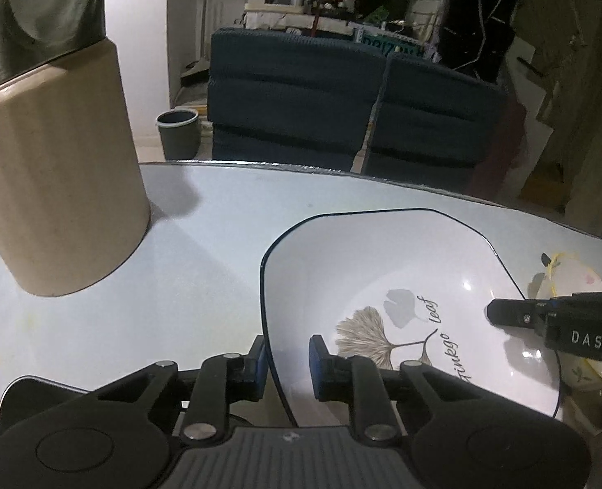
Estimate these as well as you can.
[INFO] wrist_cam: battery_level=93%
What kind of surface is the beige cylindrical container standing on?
It is standing on a white tabletop.
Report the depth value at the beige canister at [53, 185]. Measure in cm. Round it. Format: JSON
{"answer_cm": 13}
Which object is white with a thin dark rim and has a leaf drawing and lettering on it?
It is a shallow dish, like a plate or bowl.
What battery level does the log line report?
The log line reports a battery level of 93%.
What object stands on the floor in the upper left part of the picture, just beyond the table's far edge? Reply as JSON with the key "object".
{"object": "grey bucket"}
